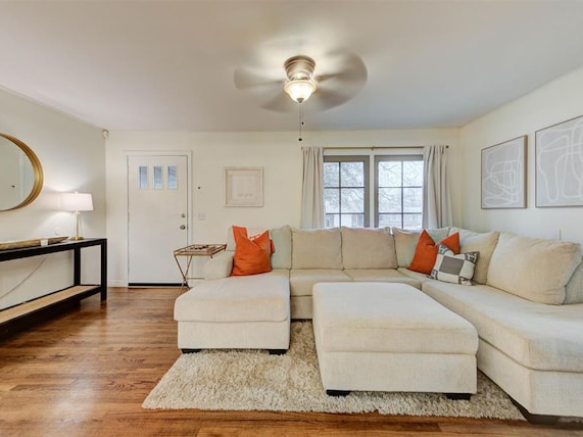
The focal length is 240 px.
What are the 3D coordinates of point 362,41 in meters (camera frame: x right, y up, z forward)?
(0.50, 1.24, 1.72)

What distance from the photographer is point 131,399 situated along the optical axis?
1.47 meters

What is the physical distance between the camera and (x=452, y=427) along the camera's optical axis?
130 centimetres

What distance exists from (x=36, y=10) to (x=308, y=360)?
9.41 ft

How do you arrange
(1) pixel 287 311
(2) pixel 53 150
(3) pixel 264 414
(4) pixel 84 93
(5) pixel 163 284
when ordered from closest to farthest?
(3) pixel 264 414, (1) pixel 287 311, (4) pixel 84 93, (2) pixel 53 150, (5) pixel 163 284

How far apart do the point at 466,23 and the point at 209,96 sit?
86.1 inches

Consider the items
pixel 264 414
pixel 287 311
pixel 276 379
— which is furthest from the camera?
pixel 287 311

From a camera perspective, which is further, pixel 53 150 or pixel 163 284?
pixel 163 284

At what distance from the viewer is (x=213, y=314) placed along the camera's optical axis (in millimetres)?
1906

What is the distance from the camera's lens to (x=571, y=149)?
6.89 feet

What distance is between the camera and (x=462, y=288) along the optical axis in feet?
7.06

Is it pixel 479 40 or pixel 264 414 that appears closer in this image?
pixel 264 414

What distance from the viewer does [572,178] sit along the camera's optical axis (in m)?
2.09

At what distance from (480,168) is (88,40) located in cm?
423

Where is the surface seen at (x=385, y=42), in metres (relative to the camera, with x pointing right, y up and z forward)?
(0.67, 1.25, 1.73)

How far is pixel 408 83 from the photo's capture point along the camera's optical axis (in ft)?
7.53

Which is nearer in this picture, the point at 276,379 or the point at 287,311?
the point at 276,379

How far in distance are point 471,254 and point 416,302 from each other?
3.60ft

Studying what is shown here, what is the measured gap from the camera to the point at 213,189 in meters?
3.70

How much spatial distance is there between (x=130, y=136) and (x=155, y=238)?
1.60 meters

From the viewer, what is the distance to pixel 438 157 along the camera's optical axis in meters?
3.52

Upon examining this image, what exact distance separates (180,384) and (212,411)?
0.34 metres

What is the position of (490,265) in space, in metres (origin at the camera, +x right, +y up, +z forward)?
(1.85, -0.44, 2.27)
